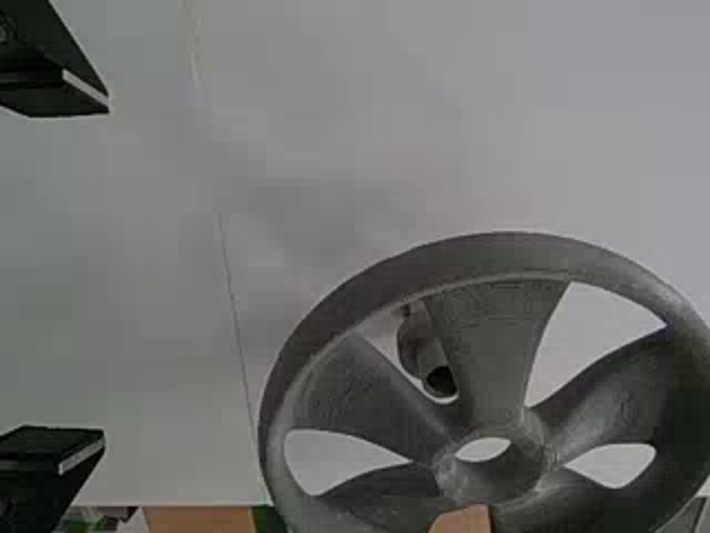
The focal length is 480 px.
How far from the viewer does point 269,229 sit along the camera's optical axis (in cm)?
45.3

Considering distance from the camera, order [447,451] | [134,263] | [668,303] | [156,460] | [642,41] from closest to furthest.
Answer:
[668,303], [447,451], [642,41], [134,263], [156,460]

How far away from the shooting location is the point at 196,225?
1.469 ft

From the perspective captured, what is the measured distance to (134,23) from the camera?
0.374 meters

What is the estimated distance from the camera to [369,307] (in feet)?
0.808

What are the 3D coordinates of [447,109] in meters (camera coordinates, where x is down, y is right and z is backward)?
(-0.133, 0.078, -0.412)

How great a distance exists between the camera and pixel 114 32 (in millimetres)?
376

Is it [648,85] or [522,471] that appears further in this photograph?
[648,85]

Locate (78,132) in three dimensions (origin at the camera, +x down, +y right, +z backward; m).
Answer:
(-0.119, -0.244, -0.408)

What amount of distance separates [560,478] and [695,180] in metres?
0.295

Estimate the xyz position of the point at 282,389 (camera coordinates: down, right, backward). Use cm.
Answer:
(7.2, -4.2, -27.8)

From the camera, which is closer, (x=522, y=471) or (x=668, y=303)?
(x=668, y=303)

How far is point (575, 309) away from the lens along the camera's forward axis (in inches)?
19.69

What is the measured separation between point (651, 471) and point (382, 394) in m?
0.205

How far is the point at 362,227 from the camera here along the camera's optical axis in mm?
455

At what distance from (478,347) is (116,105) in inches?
13.94

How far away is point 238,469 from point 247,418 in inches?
3.38

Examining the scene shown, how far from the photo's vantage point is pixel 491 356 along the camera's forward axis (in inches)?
10.74

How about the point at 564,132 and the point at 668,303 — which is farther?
the point at 564,132

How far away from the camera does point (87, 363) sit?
51.1 cm

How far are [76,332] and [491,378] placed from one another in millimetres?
434

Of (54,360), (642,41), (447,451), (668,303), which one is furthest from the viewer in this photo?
(54,360)

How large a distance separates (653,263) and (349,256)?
296 mm
